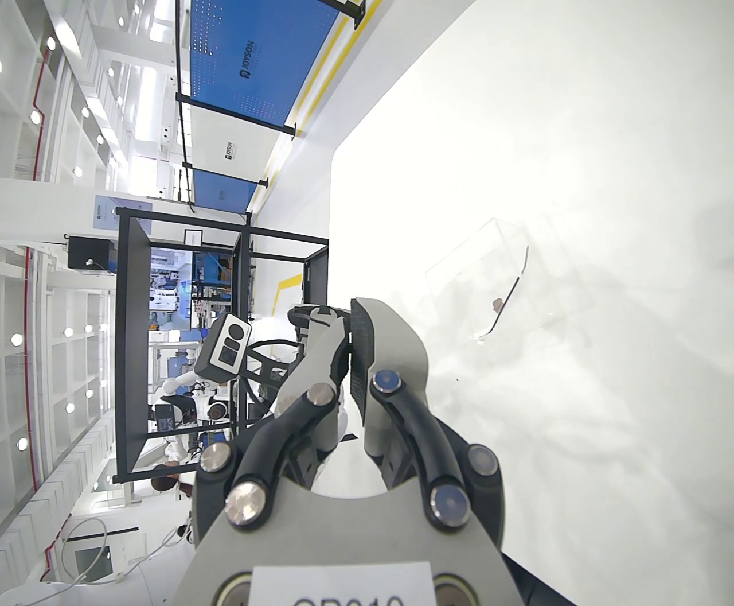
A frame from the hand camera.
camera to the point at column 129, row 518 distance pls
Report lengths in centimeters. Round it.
357 centimeters, roughly.
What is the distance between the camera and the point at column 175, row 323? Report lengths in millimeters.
Close to 4316 millimeters.
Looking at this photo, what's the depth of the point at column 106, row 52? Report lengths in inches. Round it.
Maybe 130 inches.
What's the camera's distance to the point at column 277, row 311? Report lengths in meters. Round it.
I'd say 3.58 meters.
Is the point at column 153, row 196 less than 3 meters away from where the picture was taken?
no
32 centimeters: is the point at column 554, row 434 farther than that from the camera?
no
